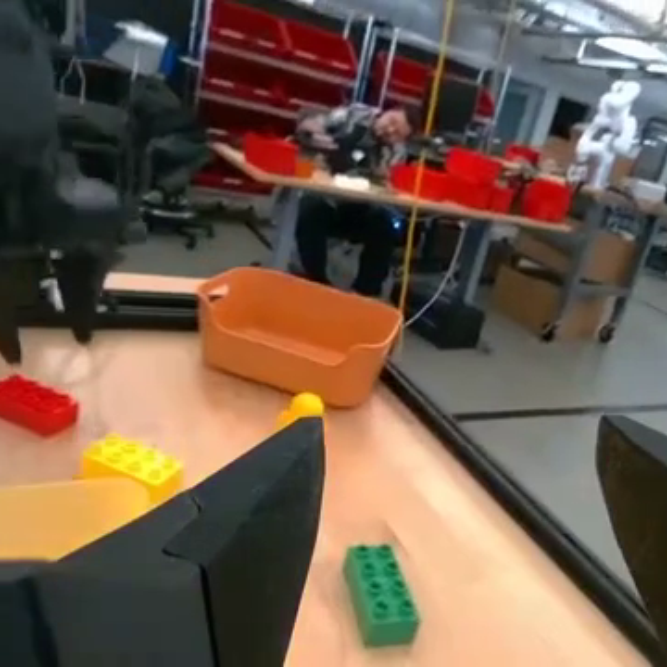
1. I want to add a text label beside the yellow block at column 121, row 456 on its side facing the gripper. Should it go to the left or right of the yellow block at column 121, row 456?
Right
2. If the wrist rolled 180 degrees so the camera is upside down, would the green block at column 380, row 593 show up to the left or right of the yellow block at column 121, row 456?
Left
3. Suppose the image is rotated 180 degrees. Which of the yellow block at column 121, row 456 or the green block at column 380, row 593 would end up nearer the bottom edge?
The yellow block
